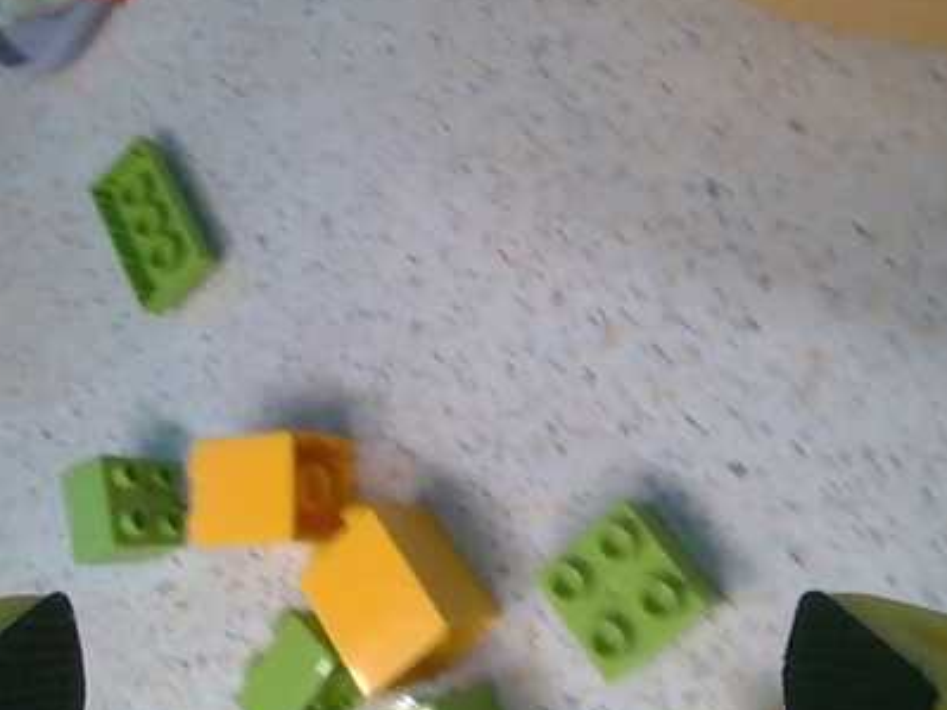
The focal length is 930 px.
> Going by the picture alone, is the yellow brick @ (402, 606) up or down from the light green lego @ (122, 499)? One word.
Down
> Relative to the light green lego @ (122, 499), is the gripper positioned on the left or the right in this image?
Right
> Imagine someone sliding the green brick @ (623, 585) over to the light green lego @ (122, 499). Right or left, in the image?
Left
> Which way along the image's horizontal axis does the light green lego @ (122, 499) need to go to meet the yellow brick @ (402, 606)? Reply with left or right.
Right
